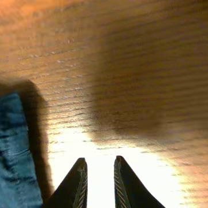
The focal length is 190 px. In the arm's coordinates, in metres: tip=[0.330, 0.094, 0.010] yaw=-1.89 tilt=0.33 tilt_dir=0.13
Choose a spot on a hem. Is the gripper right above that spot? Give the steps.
Hem: at (3, 144)
Going straight down, the gripper lands at: (104, 154)
Error right in the picture: about -0.065 m
Error up in the picture: about 0.005 m
Picture right, in the arm's axes = (cos(yaw), sin(yaw)) = (cos(-1.89), sin(-1.89)) = (-0.314, -0.949)
Picture up, in the arm's axes = (-sin(yaw), cos(yaw)) = (0.949, -0.314)
Move = error right * picture right + error up * picture up = -0.065 * (-0.314, -0.949) + 0.005 * (0.949, -0.314) = (0.025, 0.060) m
Target = tip + move = (0.330, 0.094) + (0.025, 0.060) = (0.355, 0.154) m
Length of the move = sqrt(0.025^2 + 0.060^2) = 0.065 m
Lined up (within 0.02 m)? 0.065 >= 0.02, so no
